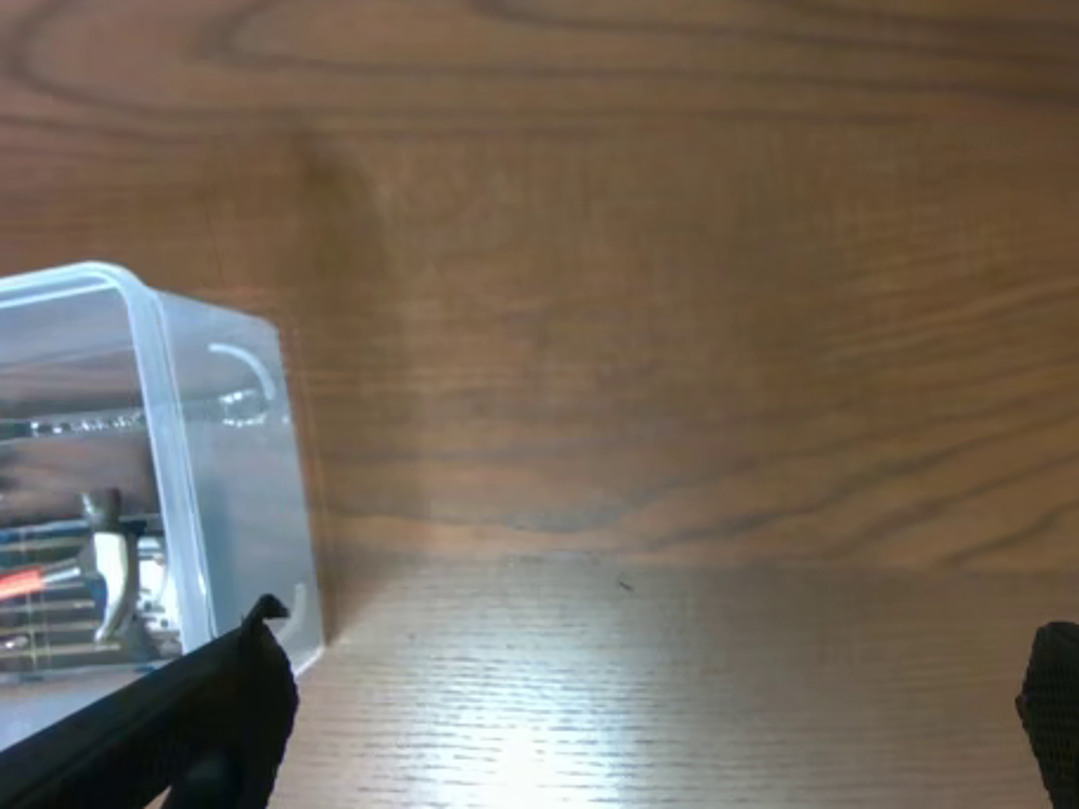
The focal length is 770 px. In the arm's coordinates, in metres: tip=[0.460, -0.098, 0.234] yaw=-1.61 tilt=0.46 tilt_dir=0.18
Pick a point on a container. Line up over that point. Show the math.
Container: pixel (50, 341)
Going straight down, the gripper lands at: (713, 498)
Gap right in the image ~ -0.324 m
Gap up in the image ~ 0.071 m
Image right, in the arm's axes = (cos(yaw), sin(yaw)) = (cos(-1.61), sin(-1.61)) = (-0.039, -0.999)
Image up, in the arm's axes = (-sin(yaw), cos(yaw)) = (0.999, -0.039)
Move = gap right * image right + gap up * image up = -0.324 * (-0.039, -0.999) + 0.071 * (0.999, -0.039) = (0.084, 0.321) m
Goal = tip + move = (0.460, -0.098) + (0.084, 0.321) = (0.544, 0.223) m
Distance to move = sqrt(0.084**2 + 0.321**2) = 0.332 m
Lined up to begin with (within 0.02 m)? 0.332 >= 0.02, so no
